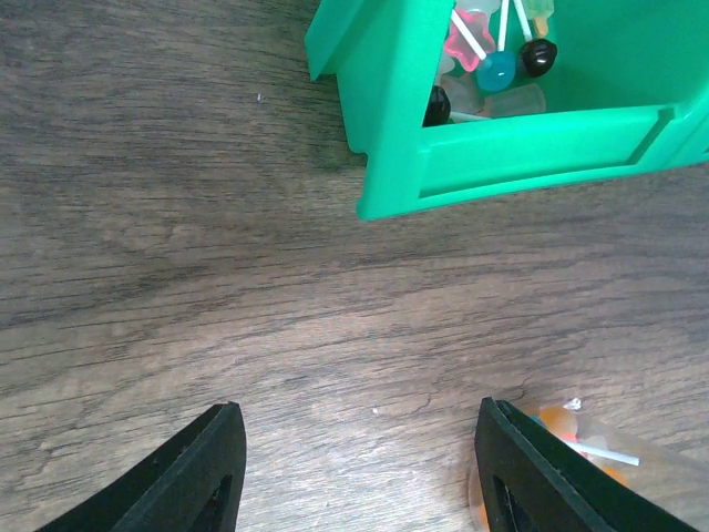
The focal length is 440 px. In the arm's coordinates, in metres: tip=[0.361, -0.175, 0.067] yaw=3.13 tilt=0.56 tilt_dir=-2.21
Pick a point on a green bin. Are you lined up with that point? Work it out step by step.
Green bin: at (626, 85)
Where the gripper would land: (302, 372)
Error right in the image ~ 0.114 m
Error up in the image ~ 0.102 m
Image right, in the arm's axes = (cos(yaw), sin(yaw)) = (cos(3.13), sin(3.13)) = (-1.000, 0.012)
Image up, in the arm's axes = (-sin(yaw), cos(yaw)) = (-0.012, -1.000)
Move = error right * image right + error up * image up = 0.114 * (-1.000, 0.012) + 0.102 * (-0.012, -1.000) = (-0.115, -0.101) m
Goal = tip + move = (0.361, -0.175) + (-0.115, -0.101) = (0.246, -0.276) m
Distance to move = sqrt((-0.115)**2 + (-0.101)**2) = 0.153 m
Lined up (within 0.02 m)? 0.153 >= 0.02, so no
